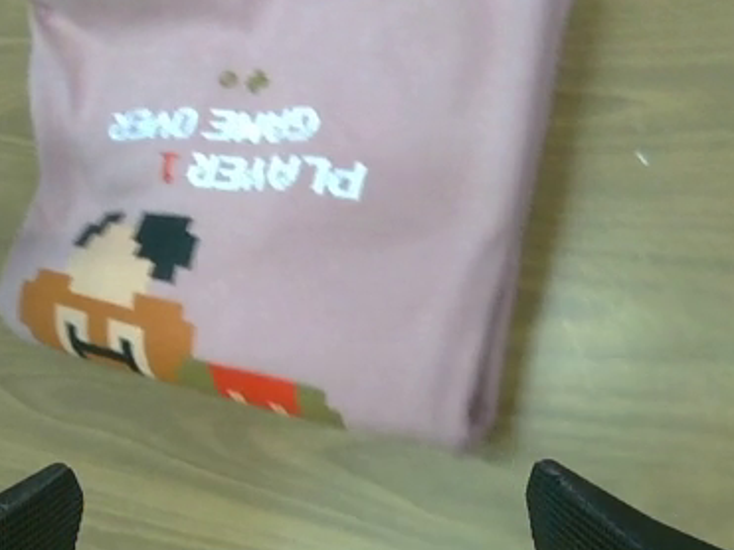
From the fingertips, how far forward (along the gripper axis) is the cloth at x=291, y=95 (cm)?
Around 19.8 cm forward.
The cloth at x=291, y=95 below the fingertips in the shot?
No.
